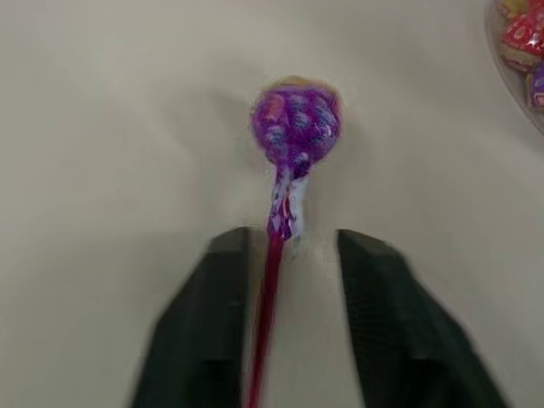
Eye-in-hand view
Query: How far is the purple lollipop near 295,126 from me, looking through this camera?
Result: 4.1 inches.
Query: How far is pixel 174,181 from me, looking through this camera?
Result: 4.4 inches.
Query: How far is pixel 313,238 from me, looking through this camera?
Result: 4.5 inches.
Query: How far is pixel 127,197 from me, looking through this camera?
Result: 4.2 inches.
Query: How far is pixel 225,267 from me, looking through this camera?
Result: 2.9 inches.
